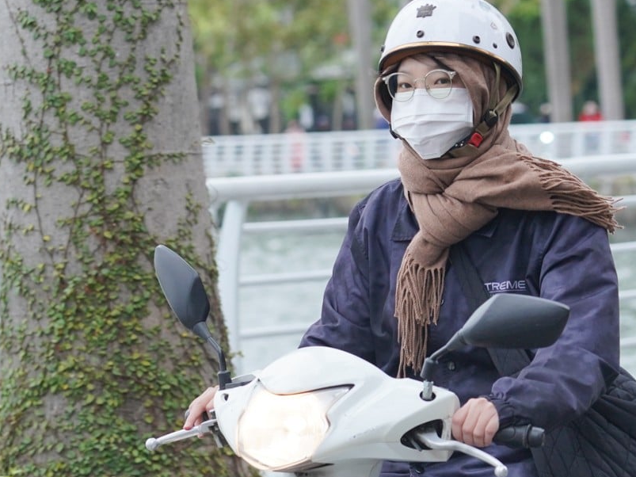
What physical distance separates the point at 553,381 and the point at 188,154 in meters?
2.17

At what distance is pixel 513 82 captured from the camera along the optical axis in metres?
2.81

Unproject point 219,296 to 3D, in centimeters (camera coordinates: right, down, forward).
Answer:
(-32, 19, 465)

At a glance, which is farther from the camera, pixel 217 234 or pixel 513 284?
pixel 217 234

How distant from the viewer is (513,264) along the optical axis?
2699 millimetres

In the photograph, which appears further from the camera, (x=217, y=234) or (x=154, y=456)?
(x=217, y=234)

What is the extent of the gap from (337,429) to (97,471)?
2227mm

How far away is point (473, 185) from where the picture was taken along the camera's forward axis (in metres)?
2.67

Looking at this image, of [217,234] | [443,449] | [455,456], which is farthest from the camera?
[217,234]

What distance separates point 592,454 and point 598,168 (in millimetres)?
3737

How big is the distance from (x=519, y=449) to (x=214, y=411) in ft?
1.86

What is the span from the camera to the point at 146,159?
426 centimetres

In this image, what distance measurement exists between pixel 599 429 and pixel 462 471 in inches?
10.5

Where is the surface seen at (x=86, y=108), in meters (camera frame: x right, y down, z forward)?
(-0.68, -0.38, 4.20)

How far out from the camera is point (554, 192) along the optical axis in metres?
2.67

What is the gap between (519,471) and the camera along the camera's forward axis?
2590 millimetres

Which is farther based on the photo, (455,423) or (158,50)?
(158,50)

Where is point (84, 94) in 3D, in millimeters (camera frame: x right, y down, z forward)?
(-687, -423, 4199)

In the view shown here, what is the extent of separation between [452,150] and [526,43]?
56.5 meters

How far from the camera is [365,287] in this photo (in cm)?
292

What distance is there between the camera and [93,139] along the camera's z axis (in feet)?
13.8

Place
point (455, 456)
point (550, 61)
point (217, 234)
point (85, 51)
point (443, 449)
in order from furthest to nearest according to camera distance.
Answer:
1. point (550, 61)
2. point (217, 234)
3. point (85, 51)
4. point (455, 456)
5. point (443, 449)

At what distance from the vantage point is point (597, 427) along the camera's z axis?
103 inches
